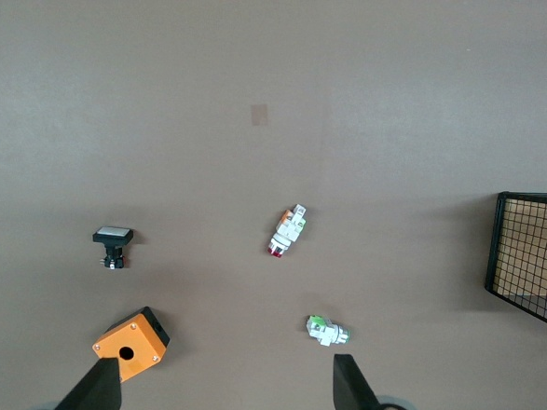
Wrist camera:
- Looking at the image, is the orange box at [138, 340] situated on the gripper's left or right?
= left
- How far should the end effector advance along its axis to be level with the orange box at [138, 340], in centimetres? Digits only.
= 34.5
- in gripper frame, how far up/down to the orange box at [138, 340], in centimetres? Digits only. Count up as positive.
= -13.1
